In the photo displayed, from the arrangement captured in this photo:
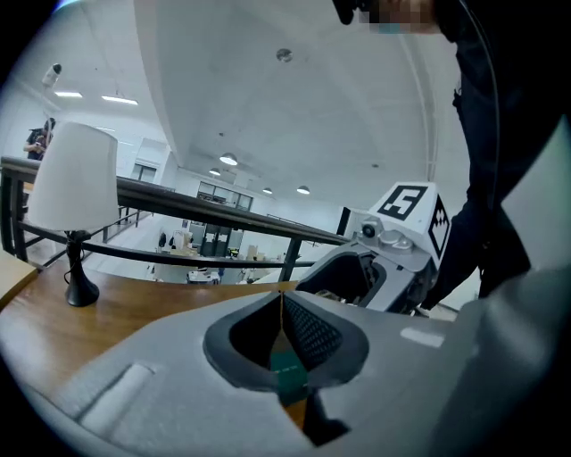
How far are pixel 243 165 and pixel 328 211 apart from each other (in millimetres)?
4927

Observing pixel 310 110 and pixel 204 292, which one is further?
pixel 310 110

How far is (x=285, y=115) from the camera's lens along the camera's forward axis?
9.334 ft

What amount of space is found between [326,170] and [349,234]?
3.116m

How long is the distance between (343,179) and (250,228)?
19.016 feet

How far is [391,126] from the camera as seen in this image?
2061mm

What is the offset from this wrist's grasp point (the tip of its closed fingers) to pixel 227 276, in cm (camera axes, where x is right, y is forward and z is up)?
(-280.8, 611.4, -238.9)

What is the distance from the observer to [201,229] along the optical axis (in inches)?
283.79

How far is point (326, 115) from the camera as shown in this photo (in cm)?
252.1

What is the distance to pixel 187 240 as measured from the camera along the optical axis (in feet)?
21.532

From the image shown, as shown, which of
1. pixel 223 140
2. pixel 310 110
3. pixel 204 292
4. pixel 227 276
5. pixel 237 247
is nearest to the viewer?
pixel 204 292

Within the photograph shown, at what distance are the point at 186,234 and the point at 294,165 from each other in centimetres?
663.2

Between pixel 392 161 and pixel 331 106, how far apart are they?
2514 millimetres

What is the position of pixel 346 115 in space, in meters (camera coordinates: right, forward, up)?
(1.382, 2.323, 2.481)

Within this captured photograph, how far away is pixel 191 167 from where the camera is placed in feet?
17.977

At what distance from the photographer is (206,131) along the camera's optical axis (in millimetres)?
3731

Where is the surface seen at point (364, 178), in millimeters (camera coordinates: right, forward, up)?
(3151, 4672, 1939)

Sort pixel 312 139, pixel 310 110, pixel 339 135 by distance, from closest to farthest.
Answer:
pixel 310 110, pixel 339 135, pixel 312 139

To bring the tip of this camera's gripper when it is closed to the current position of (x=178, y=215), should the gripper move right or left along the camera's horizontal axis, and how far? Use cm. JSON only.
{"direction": "left", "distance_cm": 36.9}

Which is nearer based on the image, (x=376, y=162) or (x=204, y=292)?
(x=204, y=292)

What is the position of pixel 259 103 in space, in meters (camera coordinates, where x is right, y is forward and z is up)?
(-0.597, 2.524, 2.980)

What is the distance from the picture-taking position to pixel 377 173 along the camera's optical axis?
4122 millimetres

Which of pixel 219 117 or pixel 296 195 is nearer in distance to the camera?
pixel 219 117

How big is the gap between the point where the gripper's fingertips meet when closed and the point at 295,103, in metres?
3.649

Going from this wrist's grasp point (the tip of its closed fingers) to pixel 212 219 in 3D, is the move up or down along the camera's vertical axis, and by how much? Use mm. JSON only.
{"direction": "up", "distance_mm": 84}

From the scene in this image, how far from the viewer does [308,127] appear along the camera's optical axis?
310.7cm

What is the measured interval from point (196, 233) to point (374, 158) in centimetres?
901.8
